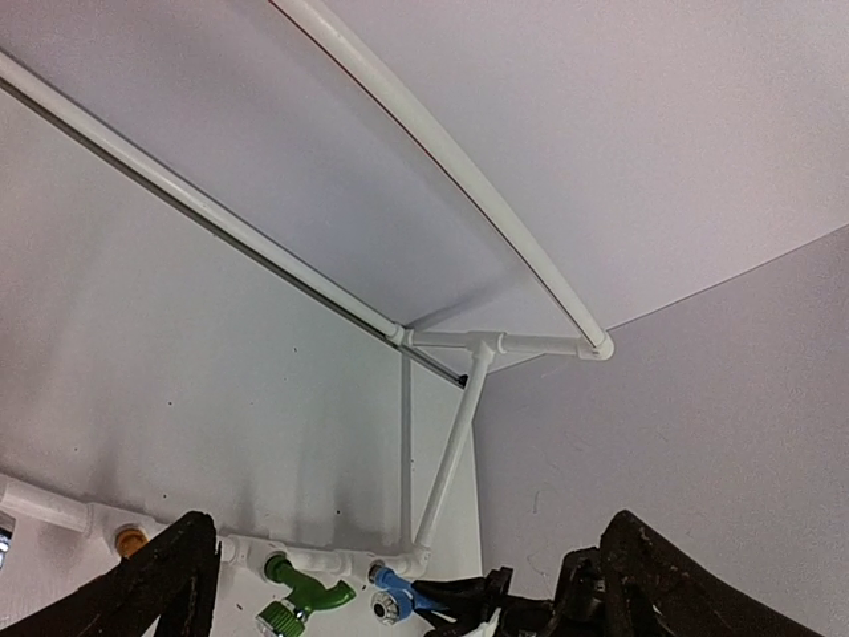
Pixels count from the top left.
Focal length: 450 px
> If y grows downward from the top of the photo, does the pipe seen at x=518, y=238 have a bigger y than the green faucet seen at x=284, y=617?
No
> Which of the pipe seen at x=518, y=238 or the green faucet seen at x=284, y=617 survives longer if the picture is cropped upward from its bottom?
The pipe
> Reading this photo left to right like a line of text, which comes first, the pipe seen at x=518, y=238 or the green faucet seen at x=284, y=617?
The green faucet
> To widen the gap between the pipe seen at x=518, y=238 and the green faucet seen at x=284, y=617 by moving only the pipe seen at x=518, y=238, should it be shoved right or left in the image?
Right
